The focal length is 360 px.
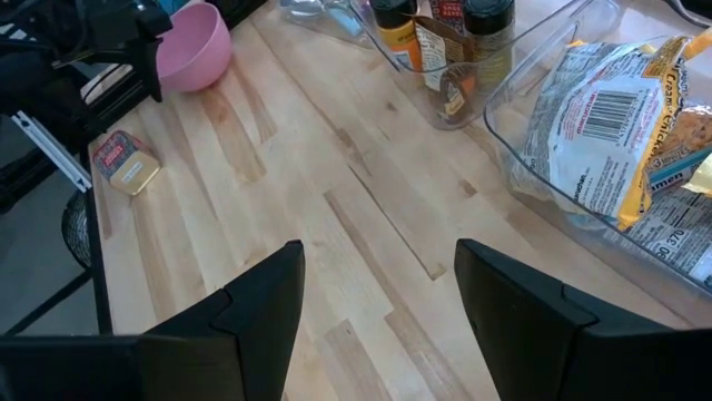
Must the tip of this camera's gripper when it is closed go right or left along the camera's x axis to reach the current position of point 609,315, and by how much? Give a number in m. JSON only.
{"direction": "right", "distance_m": 0.036}

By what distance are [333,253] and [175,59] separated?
0.45m

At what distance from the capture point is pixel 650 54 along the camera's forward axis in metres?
0.22

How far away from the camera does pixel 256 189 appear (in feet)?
1.51

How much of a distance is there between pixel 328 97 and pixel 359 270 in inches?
9.40

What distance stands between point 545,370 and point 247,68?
0.59m

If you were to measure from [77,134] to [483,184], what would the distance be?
697 mm

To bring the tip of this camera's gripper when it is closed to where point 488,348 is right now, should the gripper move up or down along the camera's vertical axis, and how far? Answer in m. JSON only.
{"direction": "down", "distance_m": 0.021}

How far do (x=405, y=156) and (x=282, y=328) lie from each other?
1.108 ft

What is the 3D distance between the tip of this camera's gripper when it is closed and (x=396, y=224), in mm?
265

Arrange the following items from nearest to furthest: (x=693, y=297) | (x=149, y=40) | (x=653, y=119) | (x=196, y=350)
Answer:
(x=196, y=350) → (x=653, y=119) → (x=693, y=297) → (x=149, y=40)

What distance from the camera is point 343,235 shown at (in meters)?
0.39

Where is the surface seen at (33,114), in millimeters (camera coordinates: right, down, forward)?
(-520, -135, 582)

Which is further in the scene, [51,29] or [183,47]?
[183,47]

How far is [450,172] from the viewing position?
0.37 metres

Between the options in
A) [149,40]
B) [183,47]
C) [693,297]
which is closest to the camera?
[693,297]

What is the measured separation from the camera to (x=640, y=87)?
214 mm

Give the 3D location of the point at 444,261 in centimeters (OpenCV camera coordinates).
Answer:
(8.4, 5.9, 33.8)

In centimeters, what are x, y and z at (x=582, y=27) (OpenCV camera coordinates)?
(19.1, -14.2, 30.0)

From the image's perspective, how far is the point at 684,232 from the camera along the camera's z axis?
0.25 m

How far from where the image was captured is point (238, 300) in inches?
2.73

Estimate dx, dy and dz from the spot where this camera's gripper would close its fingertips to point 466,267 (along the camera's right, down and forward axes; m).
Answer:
(0.023, 0.002, -0.001)

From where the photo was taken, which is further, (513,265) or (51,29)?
(51,29)

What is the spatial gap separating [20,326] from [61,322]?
0.30m

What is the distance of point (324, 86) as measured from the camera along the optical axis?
0.49 metres

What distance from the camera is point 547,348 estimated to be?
0.230ft

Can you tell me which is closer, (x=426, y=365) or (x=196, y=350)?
(x=196, y=350)
